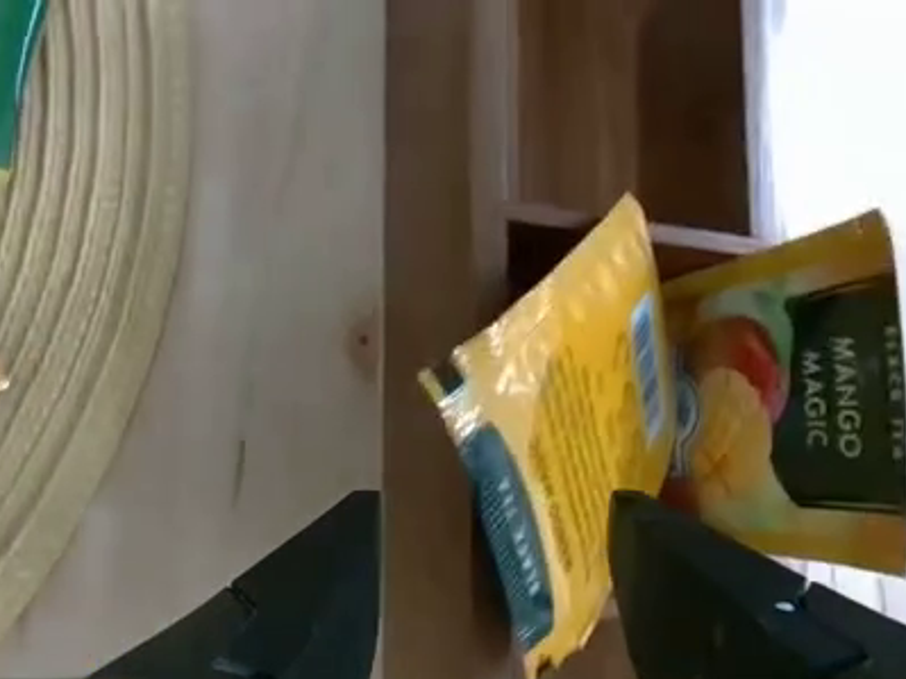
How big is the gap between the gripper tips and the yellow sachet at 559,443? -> Roughly 21 millimeters.
